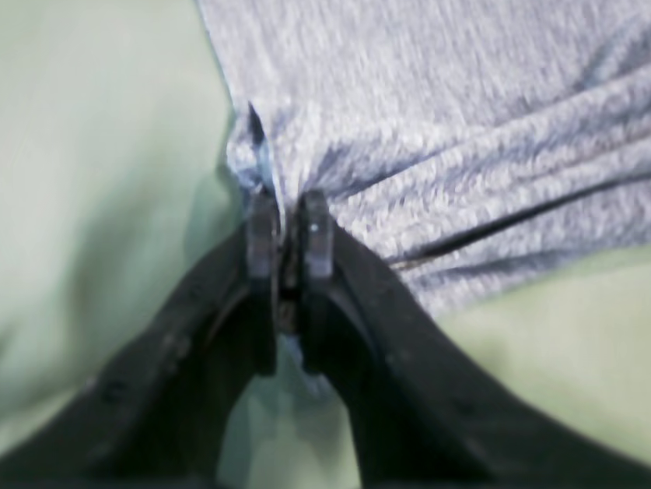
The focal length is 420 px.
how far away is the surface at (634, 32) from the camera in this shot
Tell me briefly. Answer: That's 16.6 centimeters.
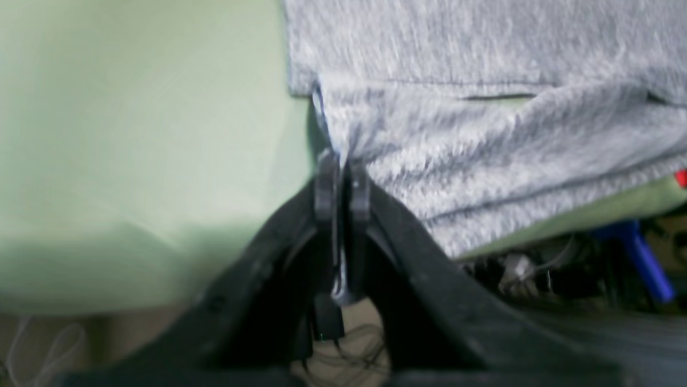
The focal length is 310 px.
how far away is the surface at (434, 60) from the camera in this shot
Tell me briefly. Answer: That's 15.6 centimeters.
